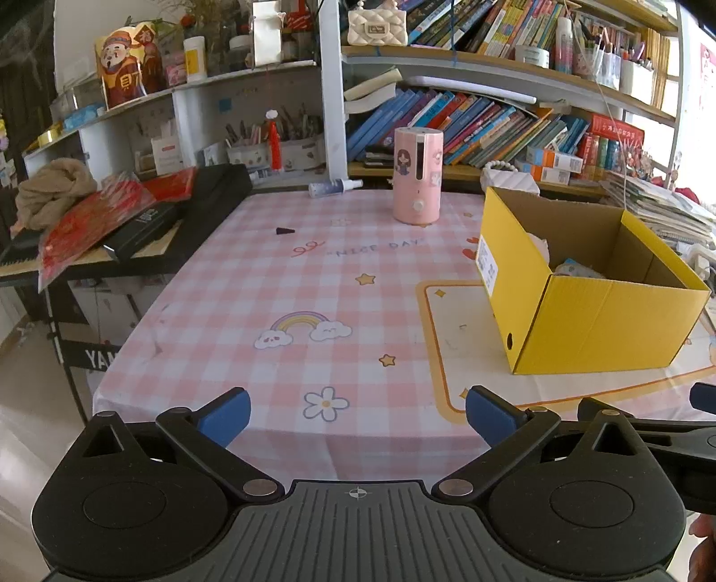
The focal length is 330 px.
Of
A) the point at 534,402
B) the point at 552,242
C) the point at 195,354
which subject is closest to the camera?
the point at 534,402

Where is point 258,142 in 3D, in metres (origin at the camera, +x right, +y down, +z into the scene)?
(-0.276, -0.457, 0.806)

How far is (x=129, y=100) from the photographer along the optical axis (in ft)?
1.981

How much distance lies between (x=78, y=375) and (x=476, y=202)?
1.489 metres

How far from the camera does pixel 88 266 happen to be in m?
0.509

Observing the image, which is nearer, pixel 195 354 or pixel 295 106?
pixel 195 354

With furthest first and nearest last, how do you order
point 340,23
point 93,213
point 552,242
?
point 93,213 → point 340,23 → point 552,242

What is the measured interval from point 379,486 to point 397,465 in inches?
9.35

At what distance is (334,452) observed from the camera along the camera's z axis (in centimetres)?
26.9

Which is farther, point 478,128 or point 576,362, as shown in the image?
point 478,128

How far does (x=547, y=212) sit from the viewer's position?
1.286 feet

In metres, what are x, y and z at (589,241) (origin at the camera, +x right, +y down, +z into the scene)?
(0.341, -0.101, 0.405)

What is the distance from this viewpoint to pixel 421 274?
438mm

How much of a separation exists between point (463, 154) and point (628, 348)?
626 millimetres

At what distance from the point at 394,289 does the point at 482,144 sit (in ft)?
1.781

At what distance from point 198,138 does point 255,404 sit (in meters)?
0.824

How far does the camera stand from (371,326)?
362 mm

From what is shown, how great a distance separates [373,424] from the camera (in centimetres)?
26.7

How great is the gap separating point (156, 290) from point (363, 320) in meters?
0.966

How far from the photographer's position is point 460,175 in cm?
70.6

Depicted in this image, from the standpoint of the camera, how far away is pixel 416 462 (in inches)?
10.67

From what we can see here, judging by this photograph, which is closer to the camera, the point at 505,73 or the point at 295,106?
the point at 505,73

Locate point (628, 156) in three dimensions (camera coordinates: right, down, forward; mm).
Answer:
(713, -405, 604)
